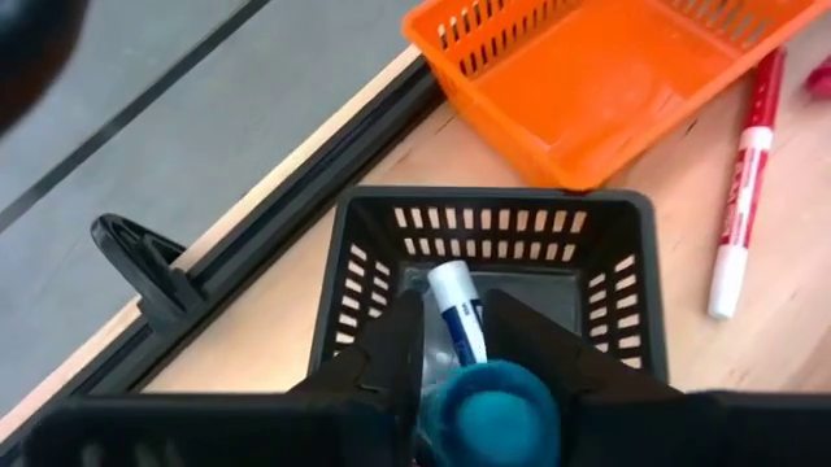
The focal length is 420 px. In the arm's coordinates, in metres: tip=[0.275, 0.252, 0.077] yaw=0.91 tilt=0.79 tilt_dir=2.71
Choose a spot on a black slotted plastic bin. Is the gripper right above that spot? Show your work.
Black slotted plastic bin: pixel (558, 247)
Spot straight below the gripper: (485, 355)
Error right in the image ≈ 0.034 m
Error up in the image ≈ 0.038 m
Image right, in the arm's axes = (cos(yaw), sin(yaw)) = (cos(0.91), sin(0.91)) = (0.614, 0.790)
Image up, in the arm's axes = (-sin(yaw), cos(yaw)) = (-0.790, 0.614)
Move = error right · image right + error up · image up = 0.034 · (0.614, 0.790) + 0.038 · (-0.790, 0.614) = (-0.009, 0.050) m
Target = tip + move = (0.275, 0.252) + (-0.009, 0.050) = (0.266, 0.302) m
Length of the move = √((-0.009)² + 0.050²) = 0.051 m
Lined up (within 0.02 m)? 0.051 ≥ 0.02, so no
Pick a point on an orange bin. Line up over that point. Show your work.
Orange bin: pixel (573, 77)
Spot straight below the gripper: (485, 355)
Error right in the image ≈ 0.056 m
Error up in the image ≈ 0.140 m
Image right, in the arm's axes = (cos(yaw), sin(yaw)) = (cos(0.91), sin(0.91)) = (0.614, 0.790)
Image up, in the arm's axes = (-sin(yaw), cos(yaw)) = (-0.790, 0.614)
Move = error right · image right + error up · image up = 0.056 · (0.614, 0.790) + 0.140 · (-0.790, 0.614) = (-0.076, 0.130) m
Target = tip + move = (0.275, 0.252) + (-0.076, 0.130) = (0.199, 0.382) m
Length of the move = √((-0.076)² + 0.130²) = 0.151 m
Lined up already (within 0.02 m)? 0.151 ≥ 0.02, so no
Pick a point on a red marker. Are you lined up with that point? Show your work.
Red marker: pixel (757, 135)
Spot straight below the gripper: (485, 355)
Error right in the image ≈ 0.128 m
Error up in the image ≈ 0.089 m
Image right, in the arm's axes = (cos(yaw), sin(yaw)) = (cos(0.91), sin(0.91)) = (0.614, 0.790)
Image up, in the arm's axes = (-sin(yaw), cos(yaw)) = (-0.790, 0.614)
Move = error right · image right + error up · image up = 0.128 · (0.614, 0.790) + 0.089 · (-0.790, 0.614) = (0.008, 0.156) m
Target = tip + move = (0.275, 0.252) + (0.008, 0.156) = (0.283, 0.408) m
Length of the move = √(0.008² + 0.156²) = 0.156 m
Lined up (within 0.02 m)? 0.156 ≥ 0.02, so no
